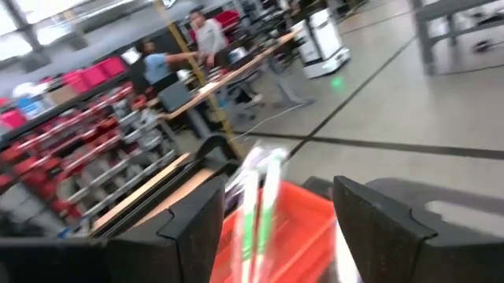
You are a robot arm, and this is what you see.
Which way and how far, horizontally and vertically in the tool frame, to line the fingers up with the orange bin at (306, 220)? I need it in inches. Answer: 2 inches to the right / 5 inches down.
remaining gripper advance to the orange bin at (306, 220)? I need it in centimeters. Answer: 14 centimeters forward.
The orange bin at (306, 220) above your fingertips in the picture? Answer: No.
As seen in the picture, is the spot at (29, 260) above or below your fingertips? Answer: Below.
